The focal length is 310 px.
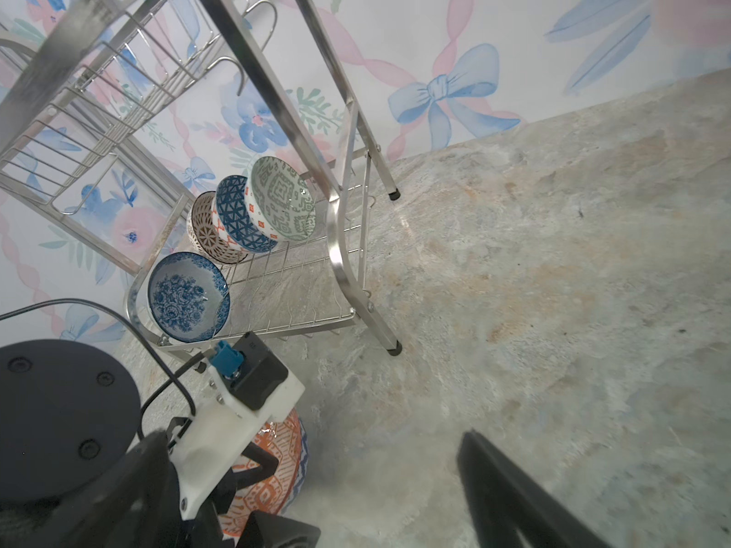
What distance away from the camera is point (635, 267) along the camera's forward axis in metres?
0.30

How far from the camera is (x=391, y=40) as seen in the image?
409 mm

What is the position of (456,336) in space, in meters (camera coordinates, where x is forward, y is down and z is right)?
(0.324, 0.059, 0.086)

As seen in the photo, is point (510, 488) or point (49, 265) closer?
point (510, 488)

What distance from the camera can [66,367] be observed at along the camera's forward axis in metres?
0.10

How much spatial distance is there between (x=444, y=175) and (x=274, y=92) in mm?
308

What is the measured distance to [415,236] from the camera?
1.368ft

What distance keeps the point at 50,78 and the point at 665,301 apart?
42.3 centimetres

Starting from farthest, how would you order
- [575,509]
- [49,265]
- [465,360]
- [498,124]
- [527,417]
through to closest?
[49,265] → [498,124] → [465,360] → [527,417] → [575,509]

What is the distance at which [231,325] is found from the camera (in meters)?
0.47

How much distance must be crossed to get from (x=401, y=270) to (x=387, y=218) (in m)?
0.09

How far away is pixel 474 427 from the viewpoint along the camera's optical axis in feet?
0.91

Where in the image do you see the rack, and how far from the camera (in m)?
(15, 108), 0.134 m

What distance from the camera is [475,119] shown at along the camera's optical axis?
0.47 metres

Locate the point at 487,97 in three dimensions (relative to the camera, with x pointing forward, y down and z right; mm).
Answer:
(445, -221, 158)

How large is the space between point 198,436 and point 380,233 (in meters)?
0.33

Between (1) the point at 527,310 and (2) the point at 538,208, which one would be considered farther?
(2) the point at 538,208

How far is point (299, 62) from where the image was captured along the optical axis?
0.45 metres
